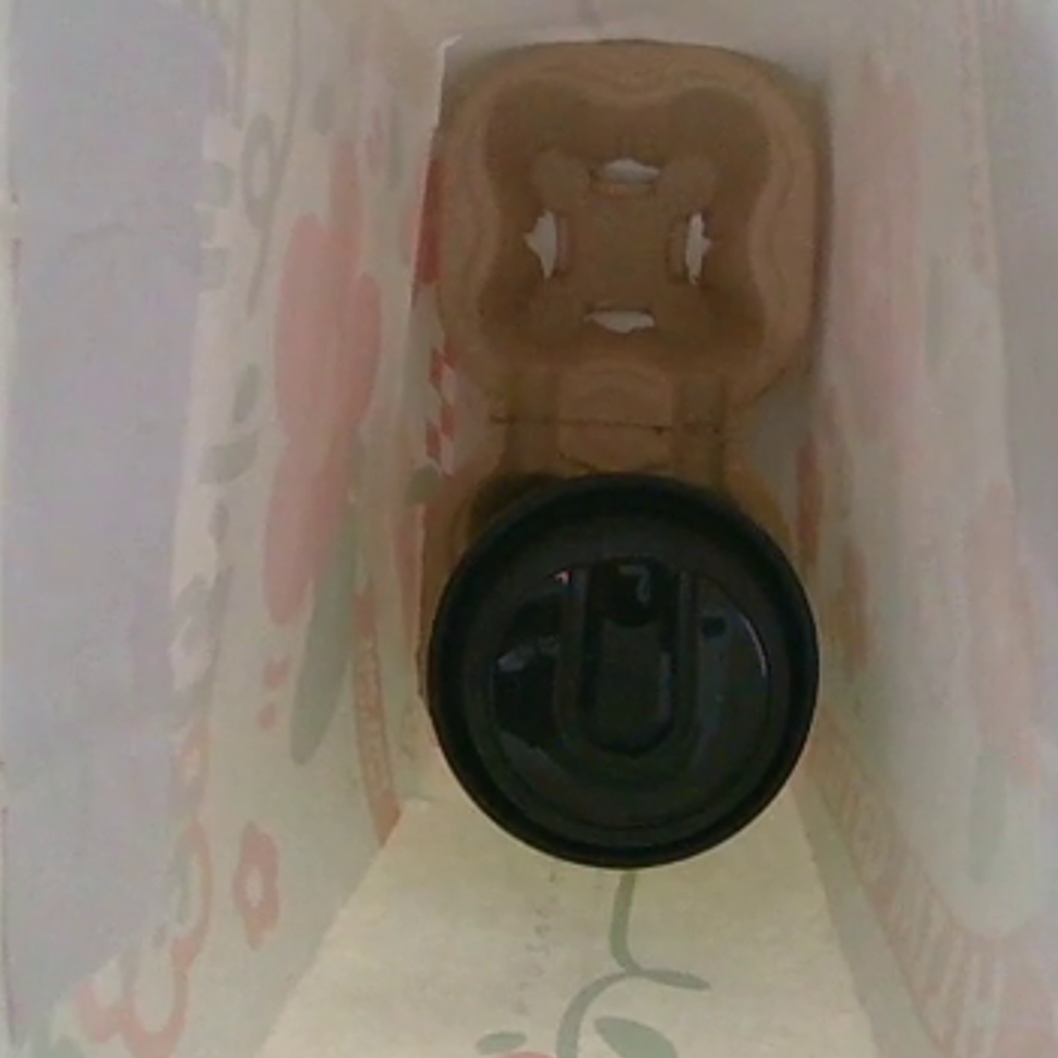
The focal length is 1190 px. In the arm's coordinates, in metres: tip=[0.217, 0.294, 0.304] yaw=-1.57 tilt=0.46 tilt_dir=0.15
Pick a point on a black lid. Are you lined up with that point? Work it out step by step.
Black lid: at (624, 669)
Where the gripper would land: (590, 589)
Error right in the image ≈ 0.007 m
Error up in the image ≈ -0.016 m
Image right, in the arm's axes = (cos(yaw), sin(yaw)) = (cos(-1.57), sin(-1.57)) = (0.001, -1.000)
Image up, in the arm's axes = (-sin(yaw), cos(yaw)) = (1.000, 0.001)
Move = error right × image right + error up × image up = 0.007 × (0.001, -1.000) + (-0.016) × (1.000, 0.001) = (-0.016, -0.007) m
Target = tip + move = (0.217, 0.294) + (-0.016, -0.007) = (0.201, 0.287) m
Length of the move = √((-0.016)² + (-0.007)²) = 0.017 m
Lined up (within 0.02 m)? 0.017 < 0.02, so yes
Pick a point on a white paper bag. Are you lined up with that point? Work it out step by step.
White paper bag: at (294, 968)
Where the gripper would land: (590, 589)
Error right in the image ≈ -0.056 m
Error up in the image ≈ -0.067 m
Image right, in the arm's axes = (cos(yaw), sin(yaw)) = (cos(-1.57), sin(-1.57)) = (0.001, -1.000)
Image up, in the arm's axes = (-sin(yaw), cos(yaw)) = (1.000, 0.001)
Move = error right × image right + error up × image up = -0.056 × (0.001, -1.000) + (-0.067) × (1.000, 0.001) = (-0.067, 0.056) m
Target = tip + move = (0.217, 0.294) + (-0.067, 0.056) = (0.150, 0.350) m
Length of the move = √((-0.067)² + 0.056²) = 0.087 m
Lined up (within 0.02 m)? 0.087 ≥ 0.02, so no
